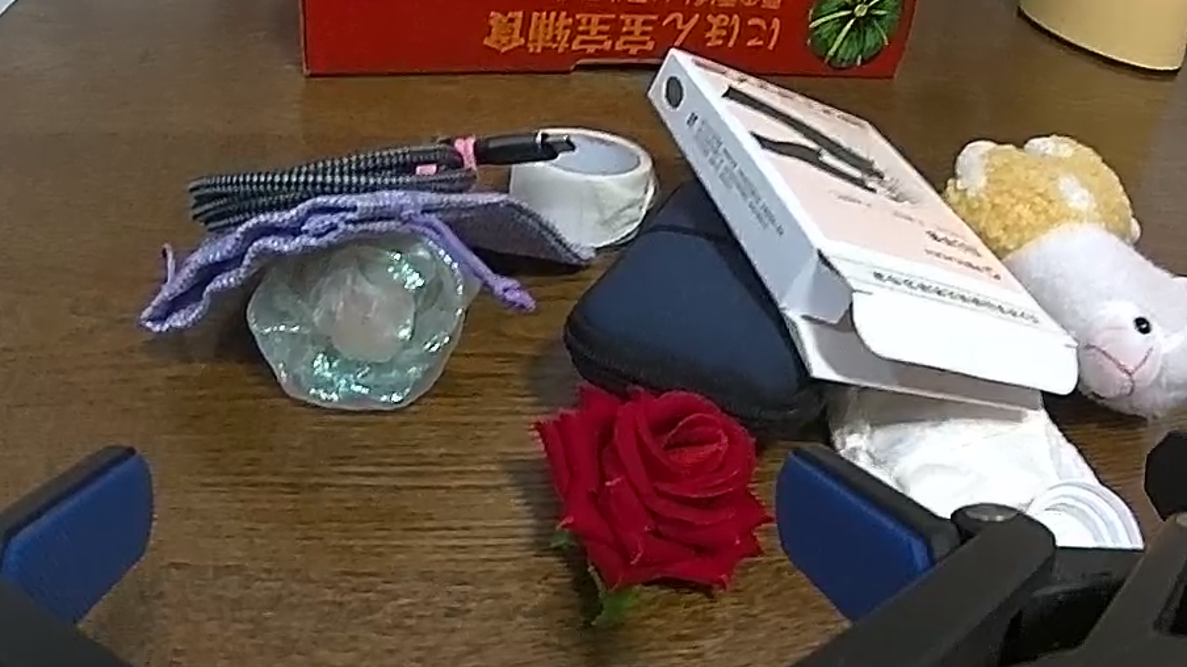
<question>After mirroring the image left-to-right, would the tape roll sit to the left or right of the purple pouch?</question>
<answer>Left</answer>
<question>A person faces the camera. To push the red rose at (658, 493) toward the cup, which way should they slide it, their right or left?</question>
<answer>Right</answer>
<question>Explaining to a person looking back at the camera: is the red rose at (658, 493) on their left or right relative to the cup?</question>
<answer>Left</answer>
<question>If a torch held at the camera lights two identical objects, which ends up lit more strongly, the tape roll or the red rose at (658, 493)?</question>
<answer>The red rose</answer>
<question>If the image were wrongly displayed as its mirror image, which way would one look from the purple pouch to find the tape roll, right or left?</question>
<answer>Left</answer>
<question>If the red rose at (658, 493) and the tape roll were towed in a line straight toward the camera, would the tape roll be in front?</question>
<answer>No</answer>
